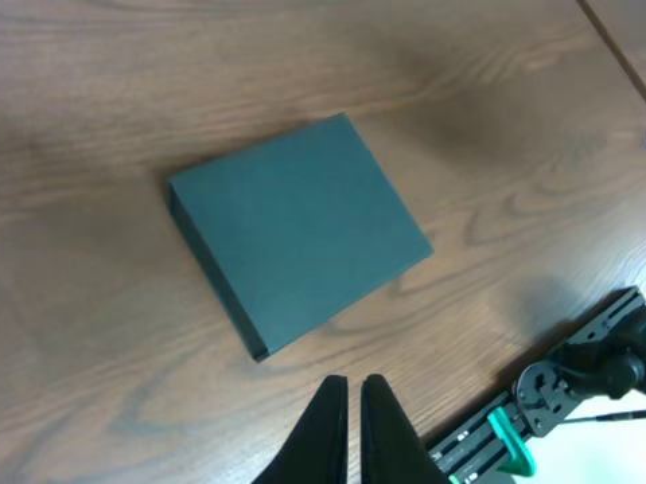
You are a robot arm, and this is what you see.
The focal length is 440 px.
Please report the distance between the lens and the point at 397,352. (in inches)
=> 19.5
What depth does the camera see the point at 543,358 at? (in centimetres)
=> 52.2
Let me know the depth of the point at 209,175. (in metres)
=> 0.410
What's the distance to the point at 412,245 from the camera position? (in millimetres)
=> 450
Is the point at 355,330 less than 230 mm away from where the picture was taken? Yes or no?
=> no
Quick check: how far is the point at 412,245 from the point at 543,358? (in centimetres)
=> 23.9
